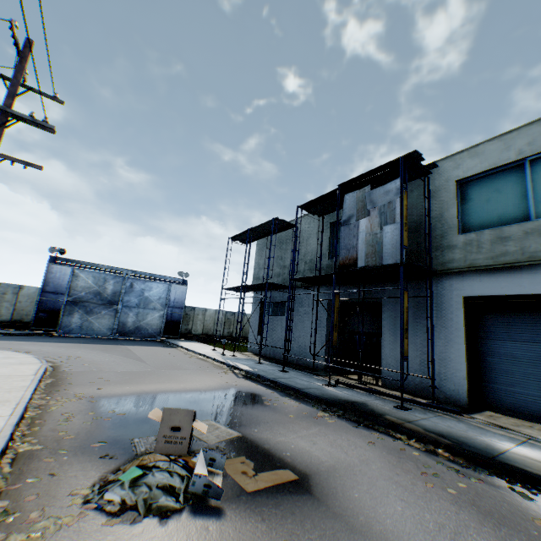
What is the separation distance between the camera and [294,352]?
56.9 ft

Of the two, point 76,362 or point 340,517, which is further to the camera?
point 76,362

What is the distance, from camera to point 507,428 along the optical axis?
7.53 m

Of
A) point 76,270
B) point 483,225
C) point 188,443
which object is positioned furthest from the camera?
point 76,270

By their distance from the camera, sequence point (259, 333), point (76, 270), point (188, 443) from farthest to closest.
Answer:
point (76, 270) > point (259, 333) > point (188, 443)

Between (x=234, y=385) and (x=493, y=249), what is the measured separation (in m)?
10.7

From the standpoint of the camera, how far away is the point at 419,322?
1141 centimetres

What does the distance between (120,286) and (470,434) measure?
86.6 ft

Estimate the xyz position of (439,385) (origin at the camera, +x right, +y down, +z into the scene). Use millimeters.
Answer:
(6486, 4383, 10352)

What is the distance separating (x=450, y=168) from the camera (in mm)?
11477

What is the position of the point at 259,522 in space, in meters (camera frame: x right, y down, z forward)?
(-0.13, 3.03, 3.25)

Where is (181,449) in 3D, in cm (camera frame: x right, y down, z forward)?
(-146, 293, 443)

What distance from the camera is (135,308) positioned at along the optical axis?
25.5m

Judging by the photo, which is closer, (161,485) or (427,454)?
(161,485)

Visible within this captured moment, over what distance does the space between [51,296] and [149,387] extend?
19.2 m

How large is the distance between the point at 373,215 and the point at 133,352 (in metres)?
15.5

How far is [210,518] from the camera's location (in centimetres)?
324

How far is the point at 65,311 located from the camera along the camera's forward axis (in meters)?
22.5

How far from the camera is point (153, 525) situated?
10.00 ft

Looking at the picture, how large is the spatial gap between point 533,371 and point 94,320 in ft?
91.8

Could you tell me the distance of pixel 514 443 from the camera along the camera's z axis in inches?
250

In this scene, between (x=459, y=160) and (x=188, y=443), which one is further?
(x=459, y=160)

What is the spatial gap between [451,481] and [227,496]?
3903mm
